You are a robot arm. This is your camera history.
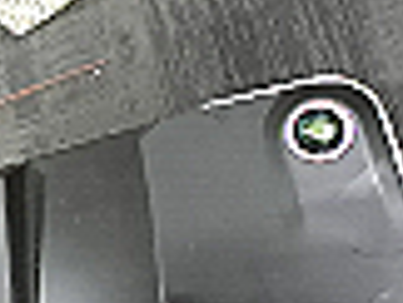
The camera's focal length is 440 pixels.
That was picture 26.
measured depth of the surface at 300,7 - 72 cm
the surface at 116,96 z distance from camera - 78 cm
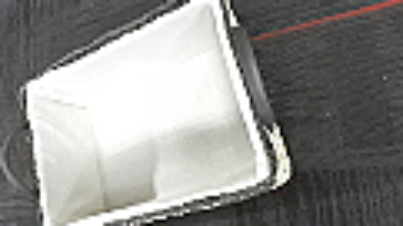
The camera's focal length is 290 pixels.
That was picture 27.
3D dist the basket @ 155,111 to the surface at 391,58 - 40 cm
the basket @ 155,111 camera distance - 58 cm
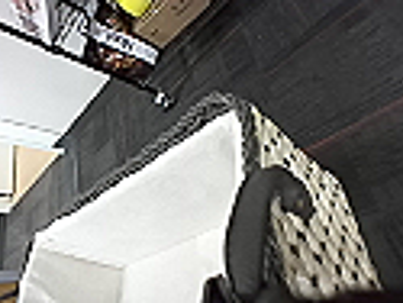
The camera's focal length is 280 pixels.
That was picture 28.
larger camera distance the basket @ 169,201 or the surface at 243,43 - the surface at 243,43
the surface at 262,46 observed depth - 107 cm
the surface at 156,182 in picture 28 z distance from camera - 28 cm
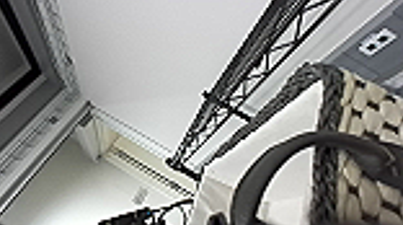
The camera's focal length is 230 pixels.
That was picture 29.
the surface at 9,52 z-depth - 138 cm
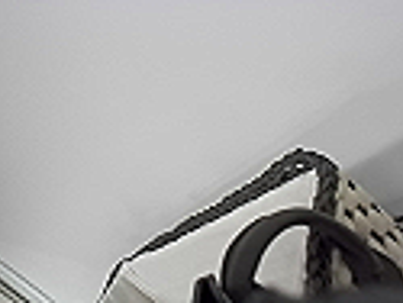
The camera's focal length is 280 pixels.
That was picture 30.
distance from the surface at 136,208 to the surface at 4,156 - 37 cm
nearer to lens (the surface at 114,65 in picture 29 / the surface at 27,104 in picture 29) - the surface at 114,65 in picture 29
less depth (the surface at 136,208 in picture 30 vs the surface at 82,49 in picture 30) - the surface at 82,49 in picture 30
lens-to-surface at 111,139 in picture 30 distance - 47 cm
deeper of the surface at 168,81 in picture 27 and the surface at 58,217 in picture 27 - the surface at 168,81 in picture 27
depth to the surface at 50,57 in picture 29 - 124 cm
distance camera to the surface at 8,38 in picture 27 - 82 cm
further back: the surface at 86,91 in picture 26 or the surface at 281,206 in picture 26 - the surface at 86,91 in picture 26
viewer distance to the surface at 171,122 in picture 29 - 130 cm
